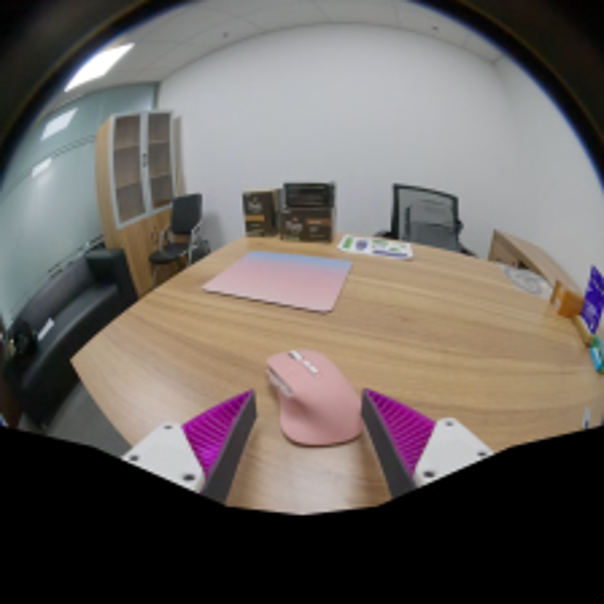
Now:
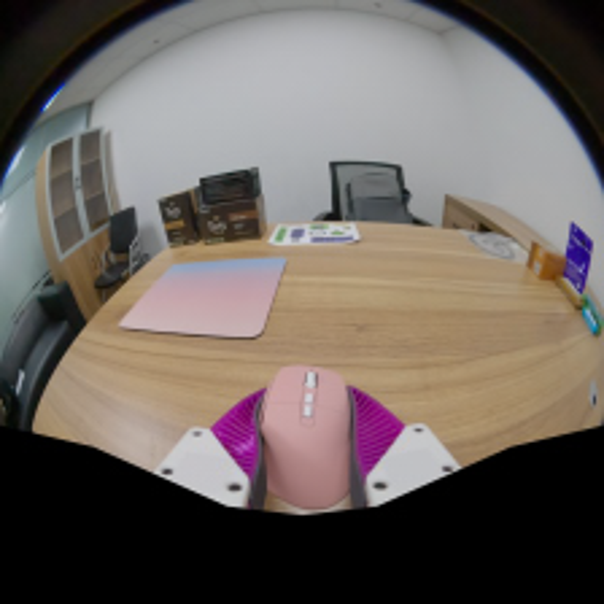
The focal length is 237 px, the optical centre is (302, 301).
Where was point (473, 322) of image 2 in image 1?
[490, 332]
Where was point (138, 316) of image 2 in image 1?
[222, 284]
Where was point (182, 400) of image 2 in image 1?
[263, 345]
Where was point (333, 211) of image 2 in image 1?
[391, 231]
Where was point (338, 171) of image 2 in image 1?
[400, 194]
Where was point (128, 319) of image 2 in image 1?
[211, 284]
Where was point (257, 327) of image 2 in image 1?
[328, 305]
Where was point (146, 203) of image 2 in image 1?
[213, 193]
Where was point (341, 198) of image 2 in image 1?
[400, 219]
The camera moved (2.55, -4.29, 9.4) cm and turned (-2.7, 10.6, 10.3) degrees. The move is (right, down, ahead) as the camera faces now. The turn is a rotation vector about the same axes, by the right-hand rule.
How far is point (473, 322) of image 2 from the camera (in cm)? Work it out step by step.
Same point in image 1: (490, 332)
Lens distortion: too large to triangulate
Estimated depth ~ 25.8 cm
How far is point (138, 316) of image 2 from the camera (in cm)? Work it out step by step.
Same point in image 1: (222, 284)
Lens distortion: too large to triangulate
Estimated depth ~ 31.7 cm
